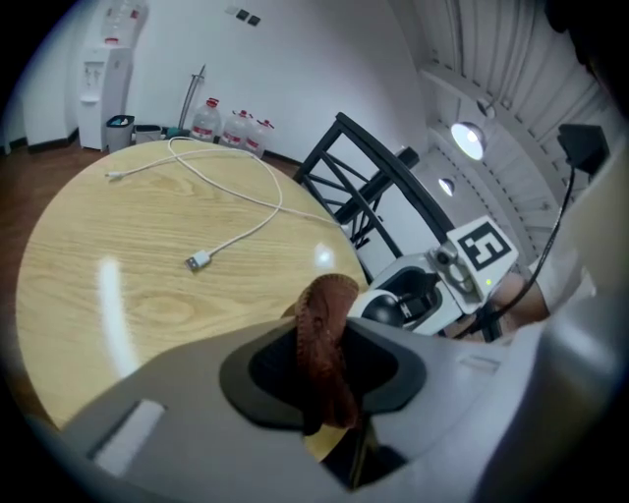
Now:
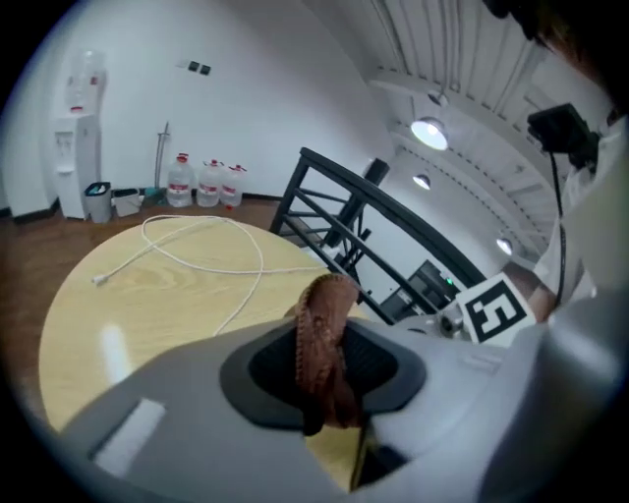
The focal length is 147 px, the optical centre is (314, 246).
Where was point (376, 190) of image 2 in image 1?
[405, 170]
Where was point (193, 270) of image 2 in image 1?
[212, 187]
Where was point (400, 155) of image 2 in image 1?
[432, 154]
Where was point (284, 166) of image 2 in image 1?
[313, 132]
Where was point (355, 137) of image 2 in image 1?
[392, 121]
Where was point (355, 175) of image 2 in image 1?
[387, 150]
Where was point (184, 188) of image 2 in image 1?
[208, 133]
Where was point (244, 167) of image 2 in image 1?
[272, 124]
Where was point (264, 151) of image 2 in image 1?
[296, 113]
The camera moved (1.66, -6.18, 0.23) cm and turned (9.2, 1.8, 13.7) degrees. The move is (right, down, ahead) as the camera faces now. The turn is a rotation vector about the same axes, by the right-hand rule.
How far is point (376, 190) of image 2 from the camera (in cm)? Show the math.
In image 1: (405, 170)
Lens distortion: too large to triangulate
Depth by eye: about 50.1 cm
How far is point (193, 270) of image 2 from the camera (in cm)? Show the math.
In image 1: (212, 187)
Lens distortion: too large to triangulate
Depth by eye: about 20.6 cm
